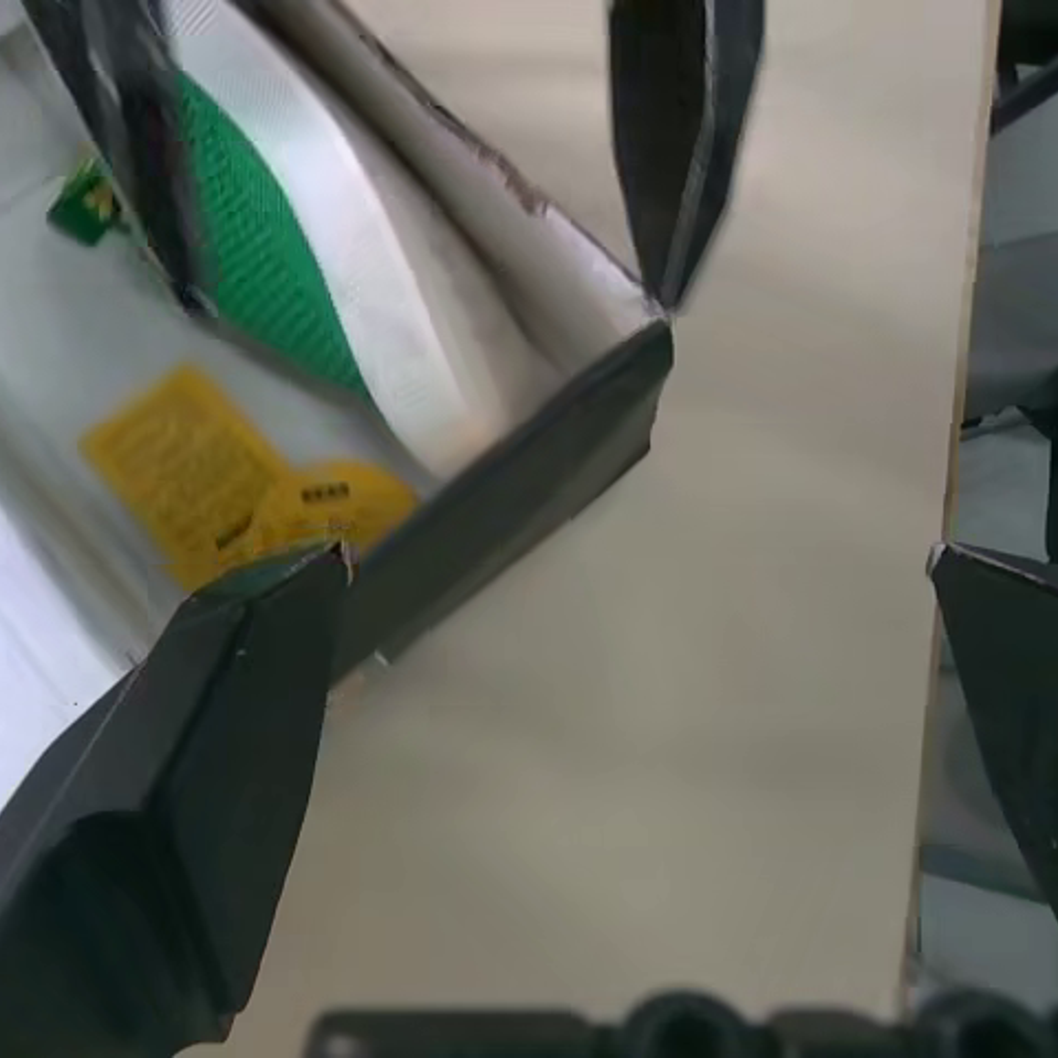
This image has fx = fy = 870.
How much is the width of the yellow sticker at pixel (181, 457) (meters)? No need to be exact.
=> 0.03
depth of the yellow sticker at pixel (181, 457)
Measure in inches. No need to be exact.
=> 8
